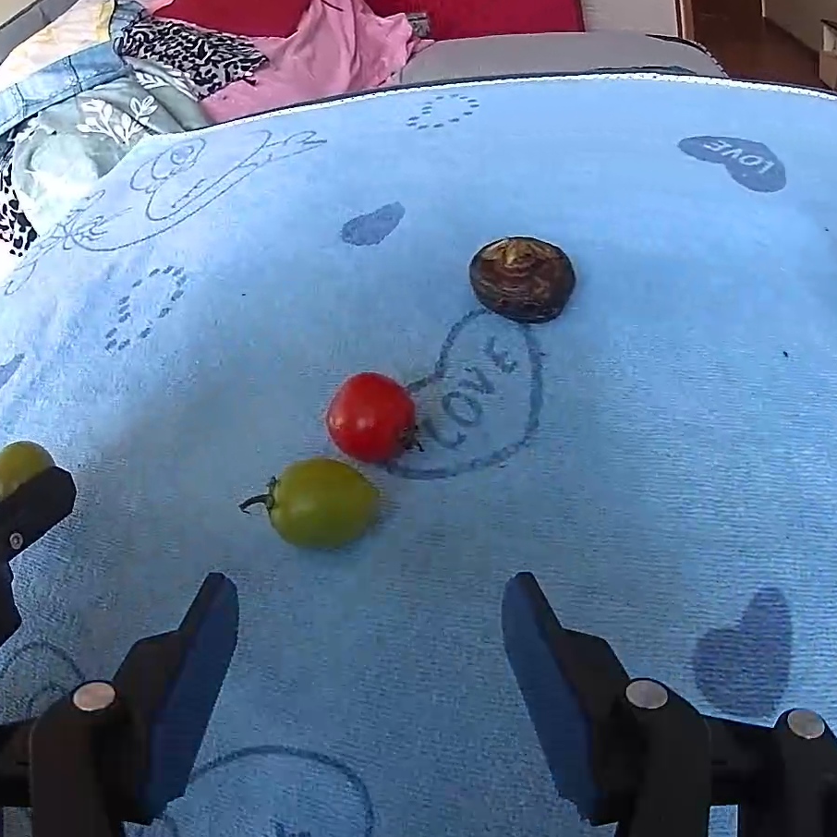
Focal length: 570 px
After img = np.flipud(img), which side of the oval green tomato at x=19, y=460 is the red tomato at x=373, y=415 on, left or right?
Right

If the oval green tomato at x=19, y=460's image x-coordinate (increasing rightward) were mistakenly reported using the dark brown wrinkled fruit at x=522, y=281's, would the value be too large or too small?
Too large

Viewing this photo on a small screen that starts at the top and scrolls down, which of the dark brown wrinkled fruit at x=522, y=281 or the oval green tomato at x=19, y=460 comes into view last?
The oval green tomato

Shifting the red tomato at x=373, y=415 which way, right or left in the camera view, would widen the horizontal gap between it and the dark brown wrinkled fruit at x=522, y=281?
Left

